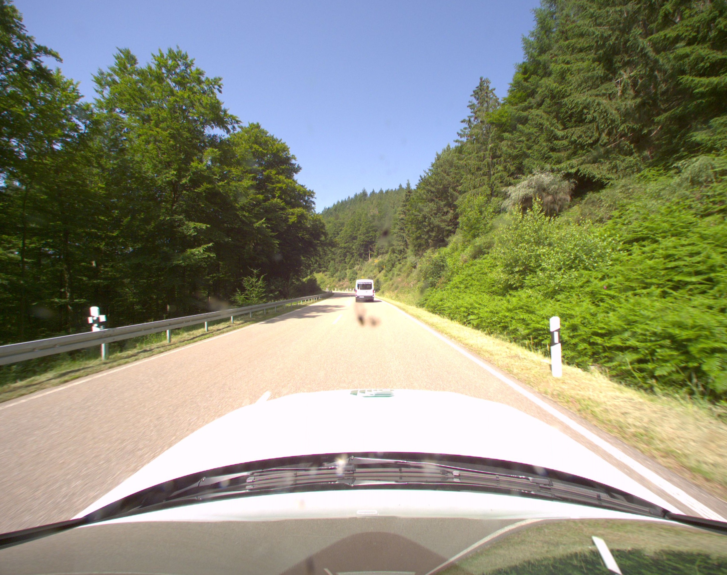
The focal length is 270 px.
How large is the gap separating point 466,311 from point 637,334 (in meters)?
8.29

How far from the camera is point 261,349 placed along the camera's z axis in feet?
23.0

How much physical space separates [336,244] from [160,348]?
40890 millimetres

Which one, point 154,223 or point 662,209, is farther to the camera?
point 154,223

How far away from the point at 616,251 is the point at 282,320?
531 inches

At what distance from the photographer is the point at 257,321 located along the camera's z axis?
13.6 metres

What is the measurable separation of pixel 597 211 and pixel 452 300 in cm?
765

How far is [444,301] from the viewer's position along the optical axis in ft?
55.7

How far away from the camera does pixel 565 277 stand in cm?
842

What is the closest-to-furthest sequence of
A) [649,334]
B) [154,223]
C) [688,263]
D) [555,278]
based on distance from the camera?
[649,334] < [688,263] < [555,278] < [154,223]

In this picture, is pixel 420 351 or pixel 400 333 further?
pixel 400 333

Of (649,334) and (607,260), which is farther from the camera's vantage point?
(607,260)

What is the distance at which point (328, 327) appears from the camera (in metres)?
10.8

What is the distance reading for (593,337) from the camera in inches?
242

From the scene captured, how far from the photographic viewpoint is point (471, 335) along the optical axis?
8425mm

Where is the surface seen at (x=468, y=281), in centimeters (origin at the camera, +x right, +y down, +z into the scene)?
(650, -30, 1775)

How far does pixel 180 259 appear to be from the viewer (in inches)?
902

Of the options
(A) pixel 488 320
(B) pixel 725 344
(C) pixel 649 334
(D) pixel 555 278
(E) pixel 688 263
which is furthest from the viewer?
(A) pixel 488 320

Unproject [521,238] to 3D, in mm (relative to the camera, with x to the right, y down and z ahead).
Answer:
(6280, -1914, 11199)

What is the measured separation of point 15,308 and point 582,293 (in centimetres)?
3455

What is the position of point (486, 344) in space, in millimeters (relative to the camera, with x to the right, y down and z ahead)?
(3040, 1492, 7017)

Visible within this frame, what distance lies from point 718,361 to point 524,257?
739cm

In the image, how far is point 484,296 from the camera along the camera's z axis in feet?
46.3
